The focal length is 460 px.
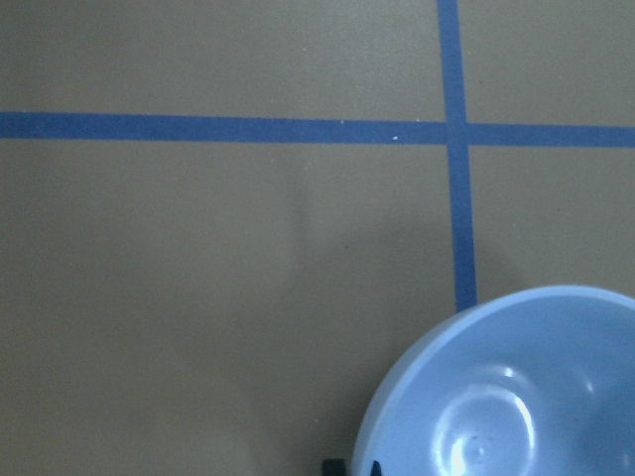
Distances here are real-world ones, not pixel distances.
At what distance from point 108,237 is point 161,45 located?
77 mm

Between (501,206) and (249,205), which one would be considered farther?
(501,206)

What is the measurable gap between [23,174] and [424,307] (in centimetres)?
16.3

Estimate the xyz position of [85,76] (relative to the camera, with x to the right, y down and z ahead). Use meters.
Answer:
(-0.087, -0.062, 0.173)

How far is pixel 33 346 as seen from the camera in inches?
6.49

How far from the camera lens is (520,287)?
0.667 ft

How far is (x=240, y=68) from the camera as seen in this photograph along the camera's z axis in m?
0.185

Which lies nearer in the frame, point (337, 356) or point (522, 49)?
point (337, 356)

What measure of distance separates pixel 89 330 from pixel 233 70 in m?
0.114

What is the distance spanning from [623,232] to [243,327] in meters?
0.180

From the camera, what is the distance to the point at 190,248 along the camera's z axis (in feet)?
0.582

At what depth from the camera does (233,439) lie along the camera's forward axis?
0.176 metres

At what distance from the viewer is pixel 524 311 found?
0.170 m

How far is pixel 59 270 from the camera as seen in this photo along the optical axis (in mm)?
168

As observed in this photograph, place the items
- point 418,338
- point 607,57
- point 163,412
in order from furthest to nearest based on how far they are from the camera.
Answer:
point 607,57 → point 418,338 → point 163,412

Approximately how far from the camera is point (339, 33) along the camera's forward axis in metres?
0.194

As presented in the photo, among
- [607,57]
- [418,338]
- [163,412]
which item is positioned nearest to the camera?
[163,412]

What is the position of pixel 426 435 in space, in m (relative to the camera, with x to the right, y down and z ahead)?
(0.042, 0.076, 0.179)

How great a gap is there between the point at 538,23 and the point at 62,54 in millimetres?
204

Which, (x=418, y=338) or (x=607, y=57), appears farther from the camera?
(x=607, y=57)

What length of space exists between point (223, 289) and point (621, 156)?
0.193 m

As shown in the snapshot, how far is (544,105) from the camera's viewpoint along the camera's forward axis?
21.1cm

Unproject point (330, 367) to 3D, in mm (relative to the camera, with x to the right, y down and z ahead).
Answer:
(5, 51, 185)
